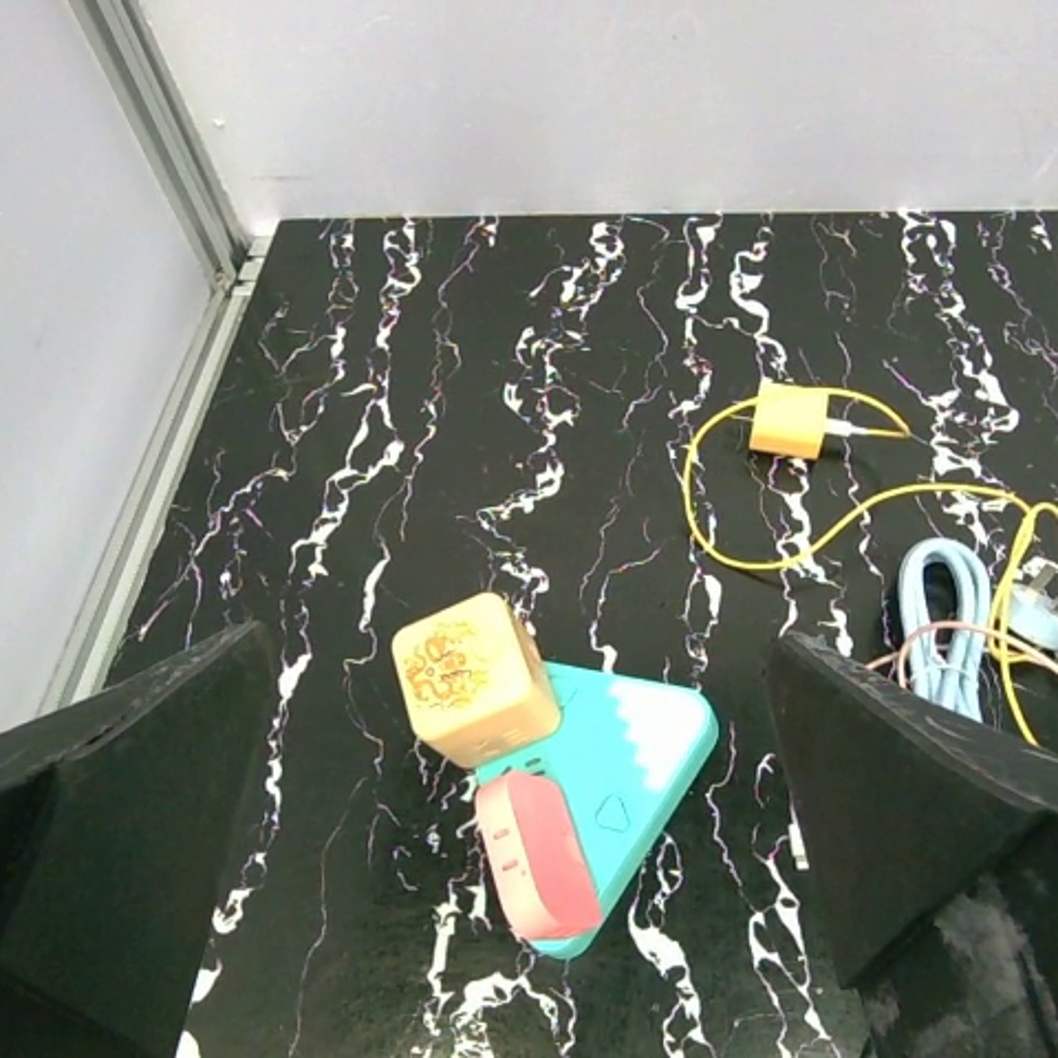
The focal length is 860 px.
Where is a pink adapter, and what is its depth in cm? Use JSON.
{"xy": [545, 891], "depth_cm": 32.9}
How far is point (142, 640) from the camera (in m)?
0.504
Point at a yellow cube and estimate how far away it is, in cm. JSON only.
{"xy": [472, 673], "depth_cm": 37.4}
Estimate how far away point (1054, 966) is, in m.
0.072
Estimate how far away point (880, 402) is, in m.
0.550
